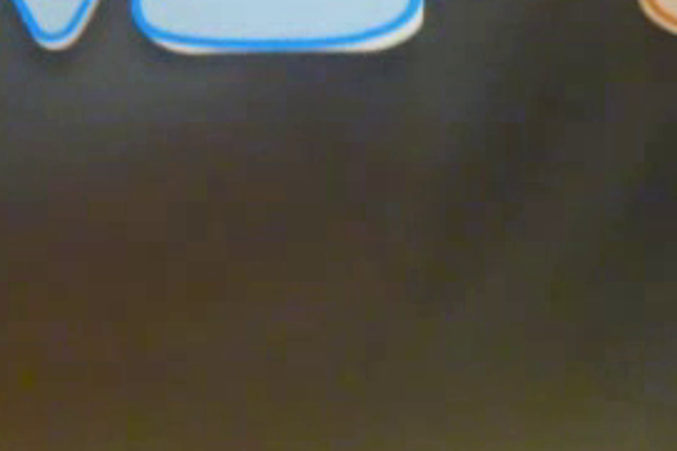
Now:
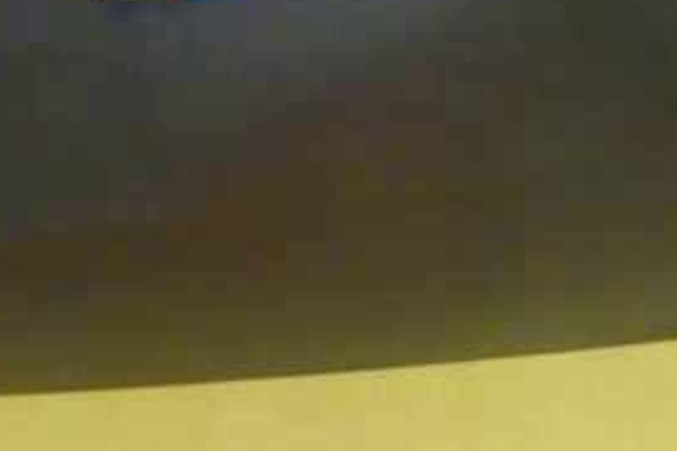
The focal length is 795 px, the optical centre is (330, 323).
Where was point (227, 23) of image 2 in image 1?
out of view
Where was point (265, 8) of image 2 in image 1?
out of view
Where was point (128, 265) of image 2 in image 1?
out of view
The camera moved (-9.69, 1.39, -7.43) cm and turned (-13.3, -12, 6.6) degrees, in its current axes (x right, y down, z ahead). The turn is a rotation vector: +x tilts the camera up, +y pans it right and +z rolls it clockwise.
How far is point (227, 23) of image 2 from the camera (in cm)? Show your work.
Match in image 1: out of view, so can't triangulate
Estimated depth ~ 50.2 cm
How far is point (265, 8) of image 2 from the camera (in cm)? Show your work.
Match in image 1: out of view, so can't triangulate
Estimated depth ~ 49.3 cm
